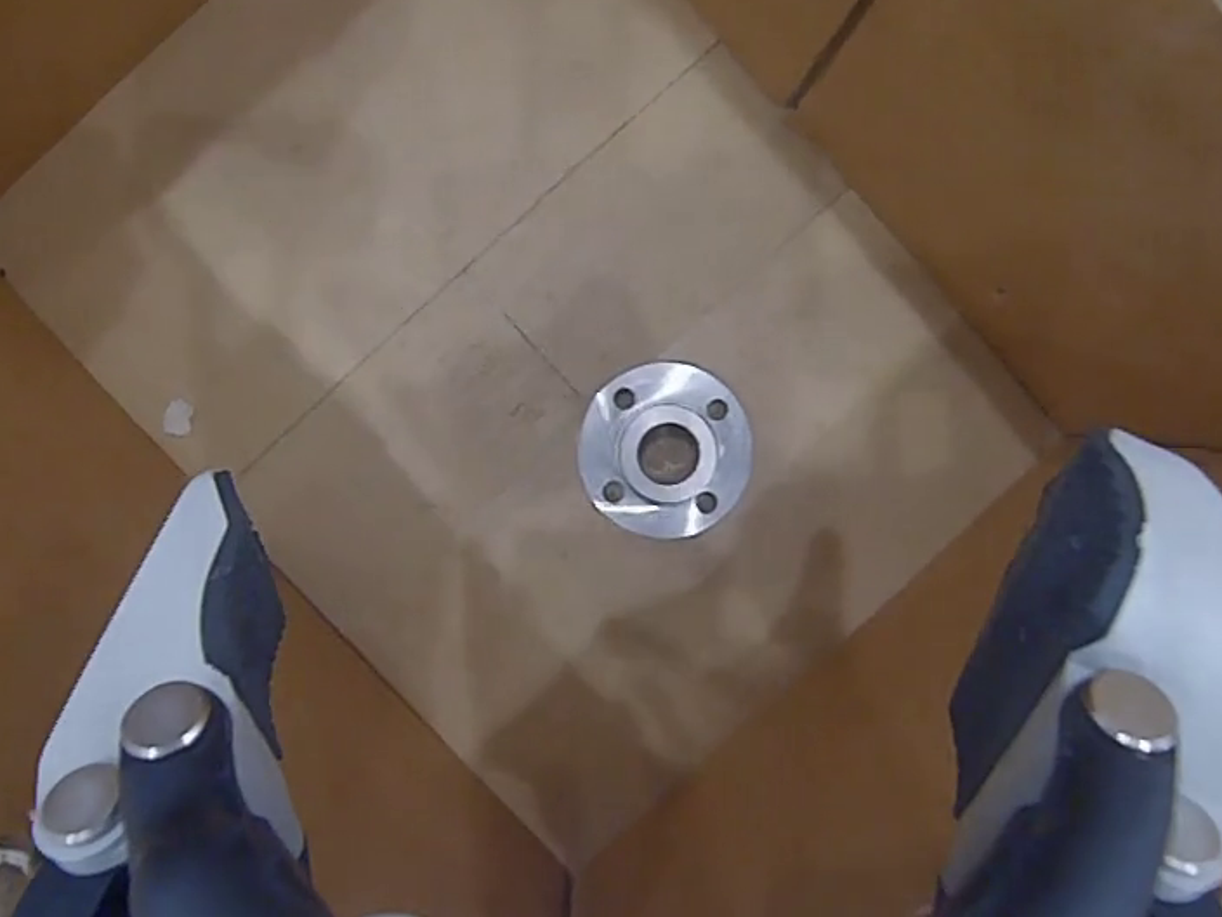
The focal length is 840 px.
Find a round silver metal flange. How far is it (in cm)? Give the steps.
Pixel: (669, 428)
Endpoints: (665, 362), (665, 537)
Size in the image = 537 − 362 = 175 px
Real size ≈ 5.5 cm
Depth = focal length × real size / size in the image = 840 × 5.5 / 175 = 26.4 cm
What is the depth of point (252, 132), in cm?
25.9
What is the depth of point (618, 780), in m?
0.279
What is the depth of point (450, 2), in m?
0.258
